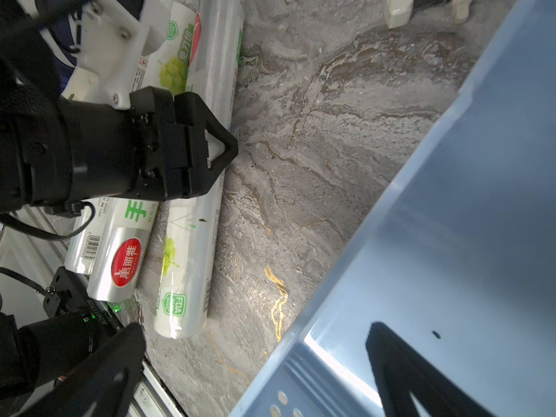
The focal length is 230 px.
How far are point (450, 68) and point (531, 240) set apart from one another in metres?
0.125

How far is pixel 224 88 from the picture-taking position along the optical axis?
23.2 cm

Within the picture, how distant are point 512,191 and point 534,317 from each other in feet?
0.244

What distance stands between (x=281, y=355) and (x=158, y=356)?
19.6 cm

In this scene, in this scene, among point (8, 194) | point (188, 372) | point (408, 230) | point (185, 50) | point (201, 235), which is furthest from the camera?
point (185, 50)

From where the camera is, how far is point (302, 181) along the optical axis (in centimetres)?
21.5

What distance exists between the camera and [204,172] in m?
0.160

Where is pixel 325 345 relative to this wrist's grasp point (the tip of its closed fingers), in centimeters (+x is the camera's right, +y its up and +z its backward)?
(4.5, -5.5, -10.1)

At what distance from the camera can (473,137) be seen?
0.585 ft

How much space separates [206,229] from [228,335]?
99 mm

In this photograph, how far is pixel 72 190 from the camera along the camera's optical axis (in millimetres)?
114

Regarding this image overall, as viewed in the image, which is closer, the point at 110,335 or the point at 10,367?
the point at 10,367

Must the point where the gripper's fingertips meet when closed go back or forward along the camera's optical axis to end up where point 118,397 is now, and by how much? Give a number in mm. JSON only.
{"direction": "back", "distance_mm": 18}

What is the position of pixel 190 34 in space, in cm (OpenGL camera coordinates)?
(-10.5, 19.3, -26.7)

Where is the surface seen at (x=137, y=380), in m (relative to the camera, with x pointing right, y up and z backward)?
(-0.055, -0.062, -0.087)

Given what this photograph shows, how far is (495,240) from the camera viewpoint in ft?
0.556

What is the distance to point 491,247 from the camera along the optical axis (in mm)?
170

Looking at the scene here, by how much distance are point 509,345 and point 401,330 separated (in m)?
0.060

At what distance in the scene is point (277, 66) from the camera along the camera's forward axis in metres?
0.235

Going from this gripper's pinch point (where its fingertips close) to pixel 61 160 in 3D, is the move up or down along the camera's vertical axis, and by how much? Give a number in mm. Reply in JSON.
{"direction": "up", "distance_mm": 72}

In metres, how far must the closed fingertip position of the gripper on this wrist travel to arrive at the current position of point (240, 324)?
0.140

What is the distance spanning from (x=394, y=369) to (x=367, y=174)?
0.143m

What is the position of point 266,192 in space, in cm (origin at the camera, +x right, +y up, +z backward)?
(-1.2, 1.4, -22.6)

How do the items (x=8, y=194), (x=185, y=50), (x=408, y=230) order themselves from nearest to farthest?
(x=8, y=194) → (x=408, y=230) → (x=185, y=50)

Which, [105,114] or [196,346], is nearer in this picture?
[105,114]

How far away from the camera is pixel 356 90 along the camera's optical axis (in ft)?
0.681

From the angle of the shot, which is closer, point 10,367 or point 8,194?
point 8,194
